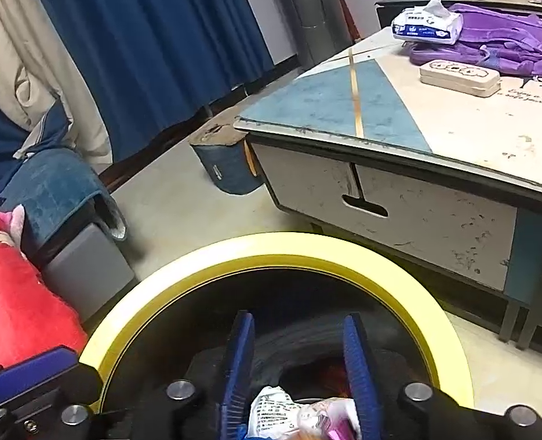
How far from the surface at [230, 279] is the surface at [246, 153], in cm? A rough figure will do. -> 101
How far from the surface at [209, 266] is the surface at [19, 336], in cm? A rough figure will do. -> 18
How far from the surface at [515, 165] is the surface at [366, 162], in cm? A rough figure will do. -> 24
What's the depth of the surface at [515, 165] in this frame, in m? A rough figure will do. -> 0.37
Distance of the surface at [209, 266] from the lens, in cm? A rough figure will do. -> 29
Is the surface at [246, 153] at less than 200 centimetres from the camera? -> yep
